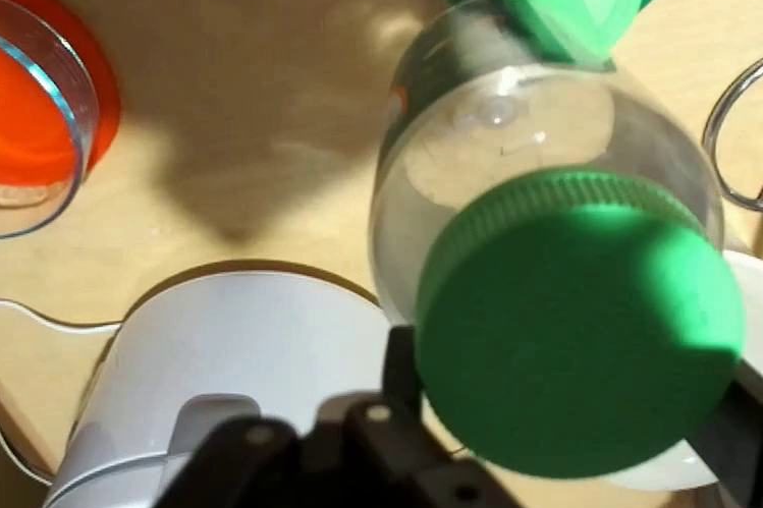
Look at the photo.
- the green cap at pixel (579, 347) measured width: 5.5 cm
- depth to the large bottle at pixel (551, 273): 12.3 cm
